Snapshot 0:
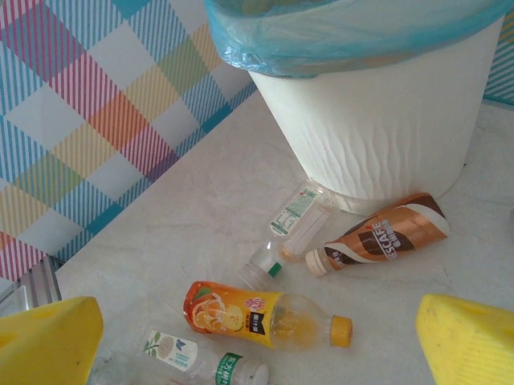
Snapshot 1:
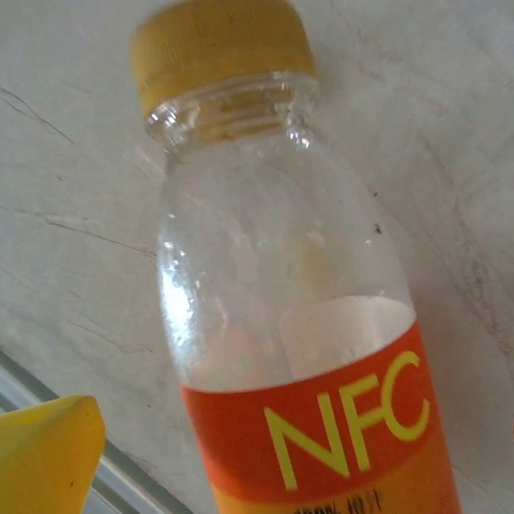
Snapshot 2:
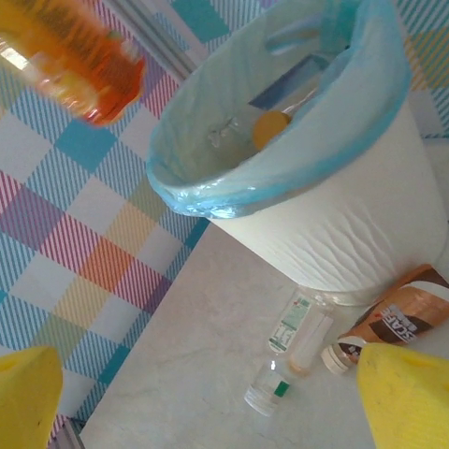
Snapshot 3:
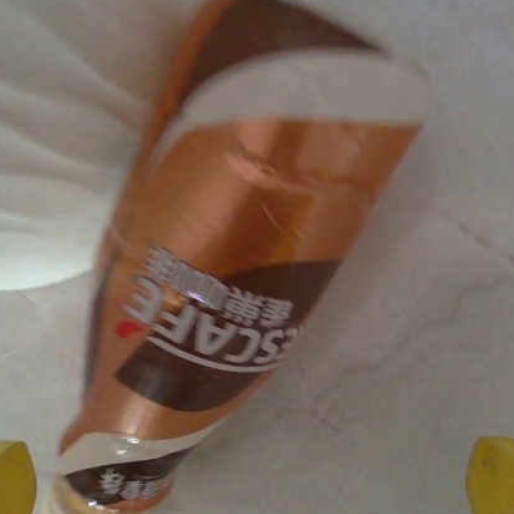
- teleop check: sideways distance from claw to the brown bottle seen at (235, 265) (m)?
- The sideways correction needed to align the end effector with the brown bottle seen at (235, 265) is 0.003 metres to the left.
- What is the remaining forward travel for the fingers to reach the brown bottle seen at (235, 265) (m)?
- For the fingertips to be even with the brown bottle seen at (235, 265), the arm must advance 0.026 metres.
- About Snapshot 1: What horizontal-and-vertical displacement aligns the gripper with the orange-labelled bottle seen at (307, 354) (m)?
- In its own frame, the gripper should go toward the orange-labelled bottle seen at (307, 354) by 0.000 metres to the left and 0.022 metres up.
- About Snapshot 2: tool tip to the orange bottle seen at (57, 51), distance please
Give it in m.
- From the fingertips, the distance to the orange bottle seen at (57, 51) comes to 0.192 metres.
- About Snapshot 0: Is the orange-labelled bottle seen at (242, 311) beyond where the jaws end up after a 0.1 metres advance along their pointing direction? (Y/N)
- Y
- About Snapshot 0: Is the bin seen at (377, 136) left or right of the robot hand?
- With respect to the fingers, the bin seen at (377, 136) is located on the right.
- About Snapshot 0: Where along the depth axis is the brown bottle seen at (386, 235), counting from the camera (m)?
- Seen from the camera, the brown bottle seen at (386, 235) lies at a depth of 0.350 metres.
